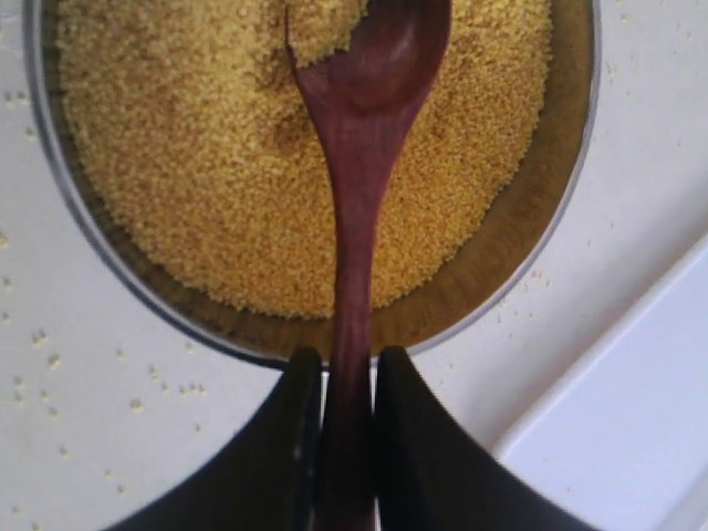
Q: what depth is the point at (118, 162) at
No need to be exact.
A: 117 mm
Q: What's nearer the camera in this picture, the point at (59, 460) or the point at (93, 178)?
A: The point at (93, 178)
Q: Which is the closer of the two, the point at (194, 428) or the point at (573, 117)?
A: The point at (573, 117)
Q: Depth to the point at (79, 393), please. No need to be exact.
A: 167 mm
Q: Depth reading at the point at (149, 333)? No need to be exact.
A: 173 mm
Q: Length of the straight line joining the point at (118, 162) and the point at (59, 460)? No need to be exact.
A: 105 mm
